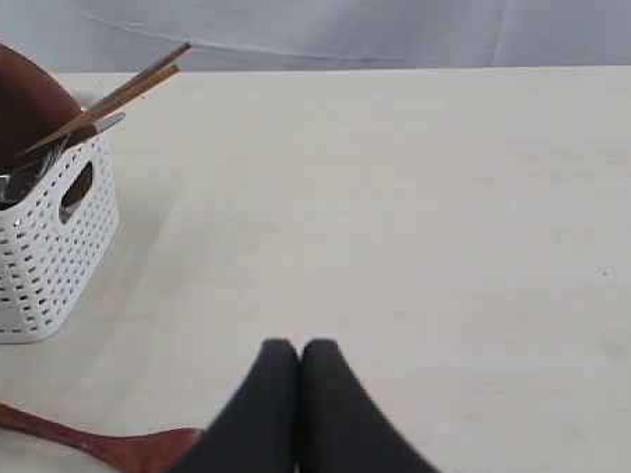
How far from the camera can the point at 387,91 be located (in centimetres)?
62.7

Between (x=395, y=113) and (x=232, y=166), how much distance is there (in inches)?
6.07

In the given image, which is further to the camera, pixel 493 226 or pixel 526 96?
pixel 526 96

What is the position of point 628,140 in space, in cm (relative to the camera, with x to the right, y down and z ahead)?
(23.6, -7.3, 53.5)

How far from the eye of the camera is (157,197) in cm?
49.8

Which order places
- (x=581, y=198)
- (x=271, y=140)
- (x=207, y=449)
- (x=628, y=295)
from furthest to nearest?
(x=271, y=140) > (x=581, y=198) > (x=628, y=295) > (x=207, y=449)

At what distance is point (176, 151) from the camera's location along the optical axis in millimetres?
553

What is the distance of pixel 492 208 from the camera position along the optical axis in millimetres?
469

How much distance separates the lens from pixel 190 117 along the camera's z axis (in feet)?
1.98

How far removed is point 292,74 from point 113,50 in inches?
18.71

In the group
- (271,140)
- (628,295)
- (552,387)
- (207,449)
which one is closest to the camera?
(207,449)

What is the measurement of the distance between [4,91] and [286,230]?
0.20 meters

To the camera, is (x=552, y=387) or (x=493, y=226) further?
(x=493, y=226)

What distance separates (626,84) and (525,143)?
145 mm

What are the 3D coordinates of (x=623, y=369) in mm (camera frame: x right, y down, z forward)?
(151, 65, 353)

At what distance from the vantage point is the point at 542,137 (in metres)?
0.54

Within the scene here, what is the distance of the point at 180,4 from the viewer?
0.98m

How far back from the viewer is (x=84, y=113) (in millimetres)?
404

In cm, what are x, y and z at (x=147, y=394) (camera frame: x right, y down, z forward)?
(-8.5, 8.0, 34.8)

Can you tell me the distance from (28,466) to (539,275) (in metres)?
0.29

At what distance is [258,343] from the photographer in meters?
0.37

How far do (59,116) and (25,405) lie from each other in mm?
173
